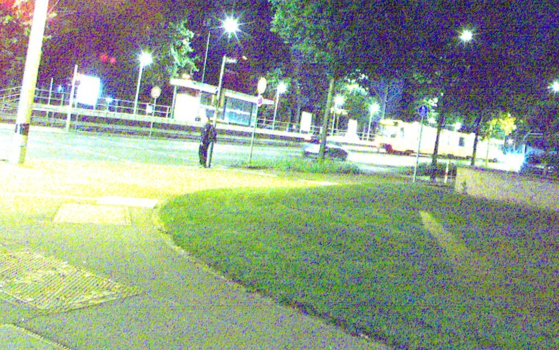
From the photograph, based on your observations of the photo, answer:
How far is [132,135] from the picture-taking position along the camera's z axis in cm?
3427

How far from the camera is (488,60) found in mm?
34092

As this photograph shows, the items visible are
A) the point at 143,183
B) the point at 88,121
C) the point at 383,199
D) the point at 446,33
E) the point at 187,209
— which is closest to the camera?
the point at 383,199

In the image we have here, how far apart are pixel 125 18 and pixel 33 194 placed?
5115cm

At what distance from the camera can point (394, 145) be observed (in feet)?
196

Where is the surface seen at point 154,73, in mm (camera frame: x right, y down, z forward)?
(-12397, -9766, 57301)

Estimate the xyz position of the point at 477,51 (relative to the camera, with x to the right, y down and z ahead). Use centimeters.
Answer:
(1216, -729, 3405)

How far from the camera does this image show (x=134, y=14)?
56.2 metres

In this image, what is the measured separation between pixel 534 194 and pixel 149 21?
5197 centimetres

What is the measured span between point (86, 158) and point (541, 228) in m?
15.2

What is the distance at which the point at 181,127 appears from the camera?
45.6 metres

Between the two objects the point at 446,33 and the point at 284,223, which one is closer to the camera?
the point at 284,223

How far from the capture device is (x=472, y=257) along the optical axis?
5.74 meters

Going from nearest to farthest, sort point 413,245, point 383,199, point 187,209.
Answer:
point 413,245
point 383,199
point 187,209

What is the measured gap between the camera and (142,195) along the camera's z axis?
34.1ft

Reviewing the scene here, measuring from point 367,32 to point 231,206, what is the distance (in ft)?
51.2

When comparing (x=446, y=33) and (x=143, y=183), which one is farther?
(x=446, y=33)

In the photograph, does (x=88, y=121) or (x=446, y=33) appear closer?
(x=446, y=33)

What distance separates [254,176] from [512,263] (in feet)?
41.4

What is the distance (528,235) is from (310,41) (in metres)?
19.9

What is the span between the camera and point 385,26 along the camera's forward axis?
22.5 m

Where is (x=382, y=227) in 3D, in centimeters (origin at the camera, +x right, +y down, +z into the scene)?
(121, 58, 672)

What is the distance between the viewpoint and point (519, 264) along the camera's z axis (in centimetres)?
554
